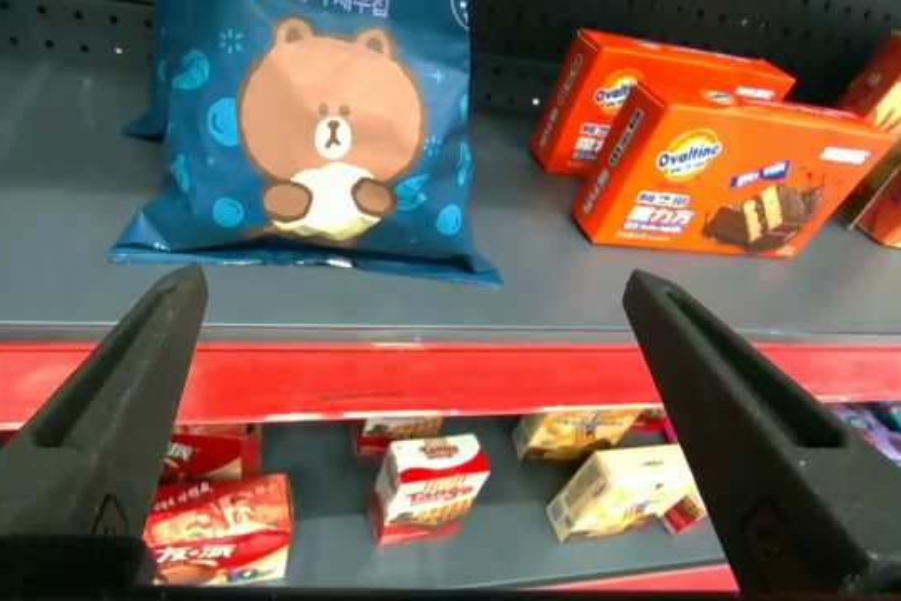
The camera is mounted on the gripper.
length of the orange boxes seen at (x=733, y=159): 180 mm
